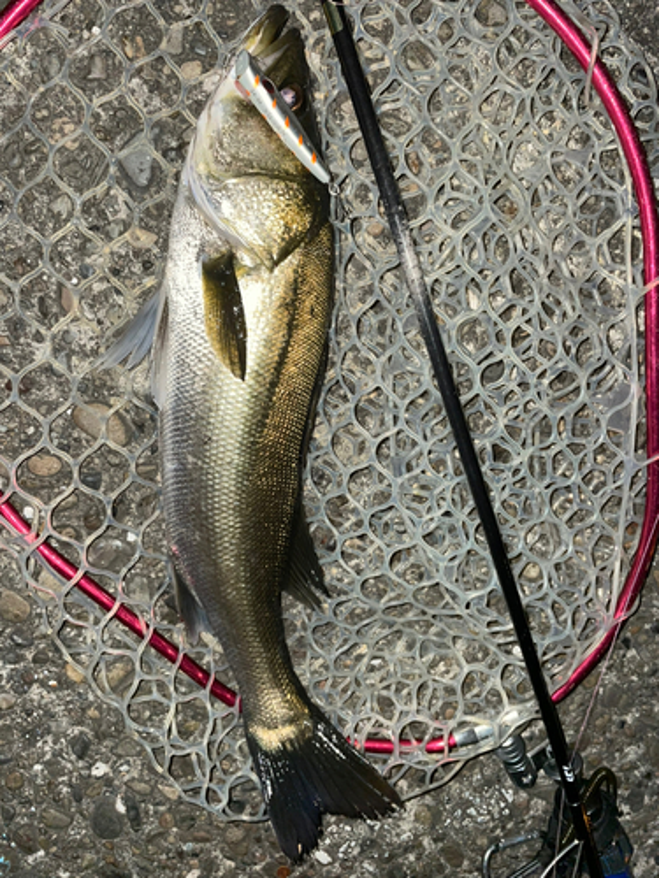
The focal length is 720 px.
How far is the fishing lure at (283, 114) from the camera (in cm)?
49.9
